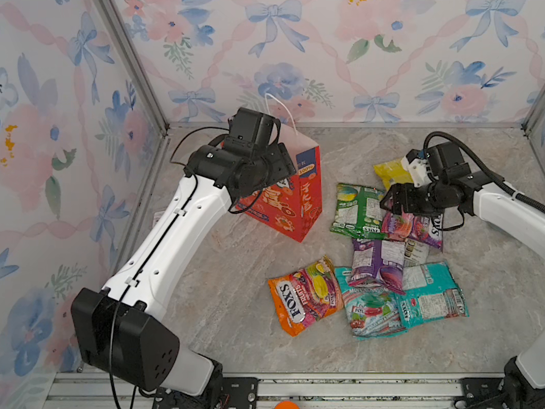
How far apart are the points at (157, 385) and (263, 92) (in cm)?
86.6
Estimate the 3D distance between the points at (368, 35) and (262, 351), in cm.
81.4
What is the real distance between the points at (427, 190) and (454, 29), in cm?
49.1
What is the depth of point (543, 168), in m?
1.185
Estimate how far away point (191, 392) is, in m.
0.617
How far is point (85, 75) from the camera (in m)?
0.884
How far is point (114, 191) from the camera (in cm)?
99.1
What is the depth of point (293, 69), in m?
1.112
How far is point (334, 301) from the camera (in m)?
0.854
